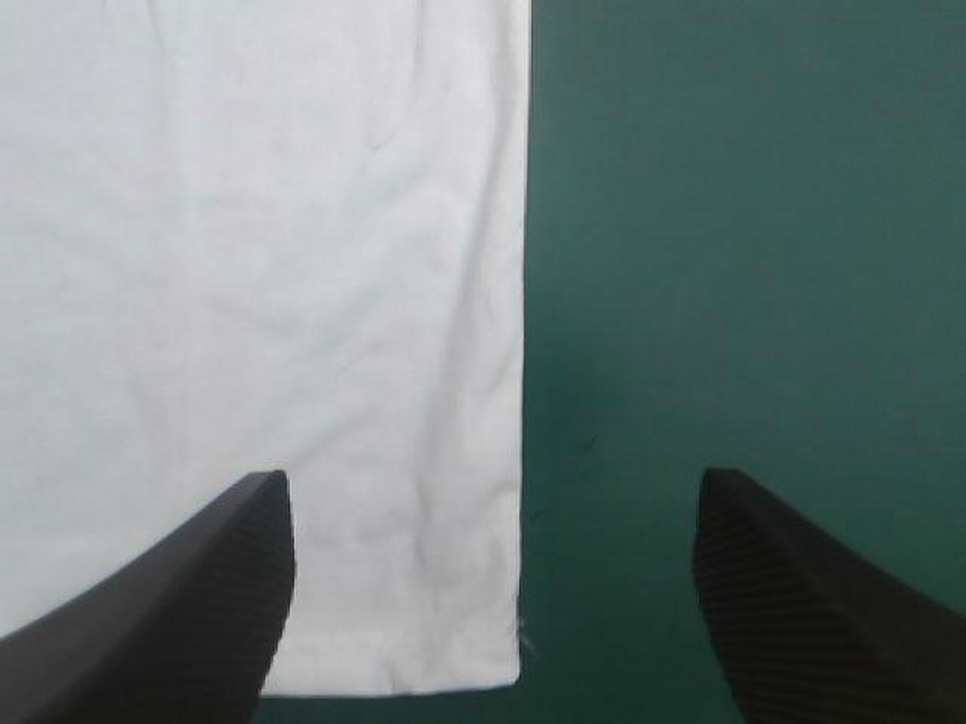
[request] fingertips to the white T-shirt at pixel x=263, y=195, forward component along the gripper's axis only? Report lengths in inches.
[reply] About 6.4 in
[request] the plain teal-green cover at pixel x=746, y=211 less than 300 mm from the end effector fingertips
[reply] Yes
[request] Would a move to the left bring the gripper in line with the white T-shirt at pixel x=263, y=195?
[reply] Yes
